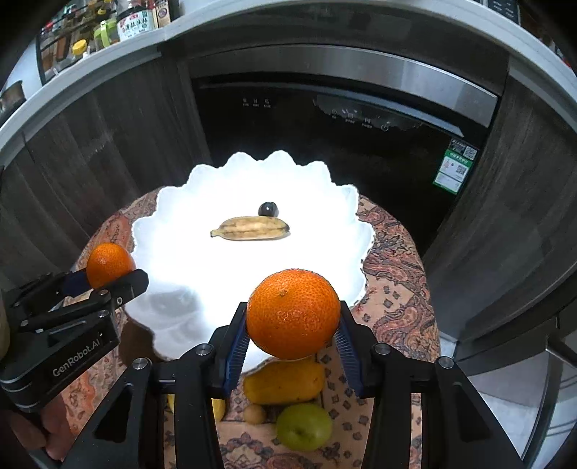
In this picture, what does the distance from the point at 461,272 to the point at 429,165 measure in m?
0.25

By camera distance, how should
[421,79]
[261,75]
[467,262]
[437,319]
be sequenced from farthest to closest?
[437,319], [467,262], [261,75], [421,79]

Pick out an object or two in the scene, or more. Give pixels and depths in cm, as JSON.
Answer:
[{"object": "green apple", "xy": [304, 426], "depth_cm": 13.5}, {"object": "mango", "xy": [285, 382], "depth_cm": 16.6}, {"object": "patterned cloth", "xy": [397, 307], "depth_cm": 23.0}]

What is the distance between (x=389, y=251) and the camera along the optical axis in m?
0.27

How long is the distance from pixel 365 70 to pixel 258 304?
317 millimetres

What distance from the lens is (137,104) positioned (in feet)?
1.10

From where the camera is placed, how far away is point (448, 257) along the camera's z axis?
370mm

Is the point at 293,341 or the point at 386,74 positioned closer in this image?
the point at 293,341

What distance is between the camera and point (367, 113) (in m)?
0.27

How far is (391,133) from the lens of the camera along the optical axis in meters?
0.28

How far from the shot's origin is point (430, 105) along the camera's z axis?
0.686 feet

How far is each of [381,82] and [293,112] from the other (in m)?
0.17

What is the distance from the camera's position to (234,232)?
10.76 inches

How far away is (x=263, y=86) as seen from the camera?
32.3 centimetres

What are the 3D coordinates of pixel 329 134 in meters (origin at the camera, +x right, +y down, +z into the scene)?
(0.064, -0.195, 0.339)

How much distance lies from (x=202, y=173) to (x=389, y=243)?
0.933 feet

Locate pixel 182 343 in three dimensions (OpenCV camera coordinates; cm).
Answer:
(-10.3, 9.0, 17.8)

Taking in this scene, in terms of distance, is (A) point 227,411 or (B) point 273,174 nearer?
(A) point 227,411
